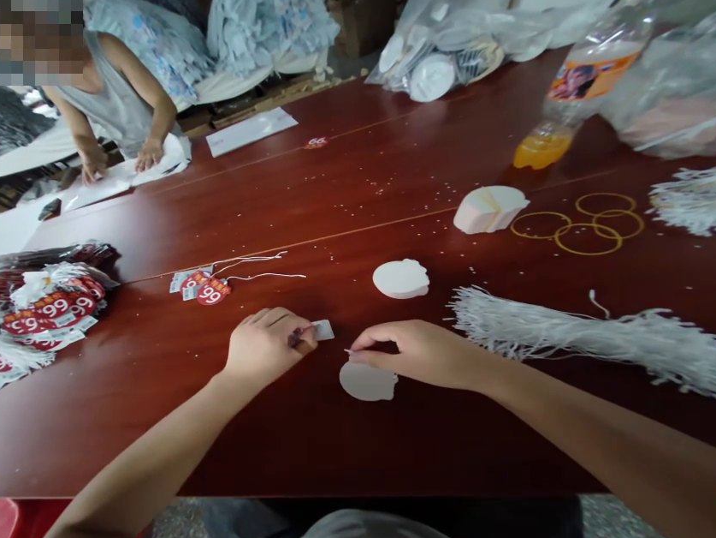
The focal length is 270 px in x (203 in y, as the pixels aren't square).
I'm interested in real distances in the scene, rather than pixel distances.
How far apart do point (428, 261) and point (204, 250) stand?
448mm

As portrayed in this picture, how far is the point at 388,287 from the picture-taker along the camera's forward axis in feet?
1.337

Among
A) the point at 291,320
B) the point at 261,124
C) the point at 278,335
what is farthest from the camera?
the point at 261,124

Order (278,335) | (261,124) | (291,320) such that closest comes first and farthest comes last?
(278,335)
(291,320)
(261,124)

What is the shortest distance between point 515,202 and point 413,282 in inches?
7.66

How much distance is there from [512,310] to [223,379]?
365 mm

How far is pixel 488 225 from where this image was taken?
471 mm

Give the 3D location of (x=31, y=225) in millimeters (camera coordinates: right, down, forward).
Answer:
(-1323, -253, 805)

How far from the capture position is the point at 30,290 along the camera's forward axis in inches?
15.48

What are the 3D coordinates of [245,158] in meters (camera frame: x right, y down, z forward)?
(-0.342, -0.446, 0.791)

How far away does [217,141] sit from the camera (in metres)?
0.911

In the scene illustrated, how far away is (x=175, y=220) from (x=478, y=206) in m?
0.672

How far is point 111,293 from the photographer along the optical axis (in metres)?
0.492

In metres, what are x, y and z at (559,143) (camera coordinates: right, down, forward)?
(0.292, -0.252, 0.540)

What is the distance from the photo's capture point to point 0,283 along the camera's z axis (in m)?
0.402

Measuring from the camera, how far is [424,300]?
1.362ft

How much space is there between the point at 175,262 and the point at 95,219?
1.855 ft

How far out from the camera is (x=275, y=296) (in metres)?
0.432

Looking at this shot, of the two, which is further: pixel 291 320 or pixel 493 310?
pixel 493 310

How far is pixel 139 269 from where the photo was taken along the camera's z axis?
0.525 metres

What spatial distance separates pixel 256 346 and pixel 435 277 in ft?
0.942
